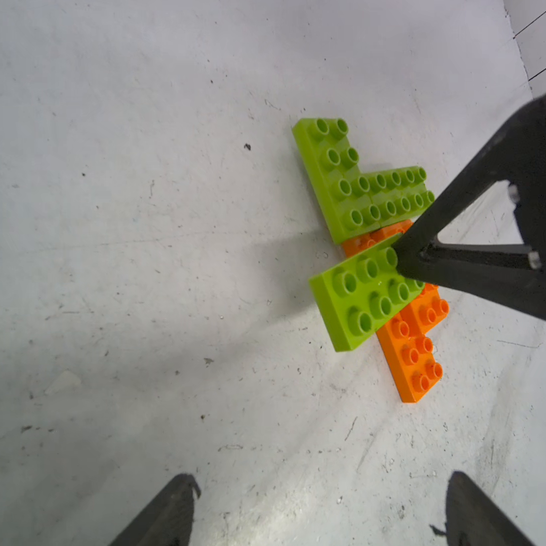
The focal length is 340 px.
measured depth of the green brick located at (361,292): 14.1 centimetres
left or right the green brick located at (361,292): right
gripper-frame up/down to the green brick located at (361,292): 2.5 centimetres up
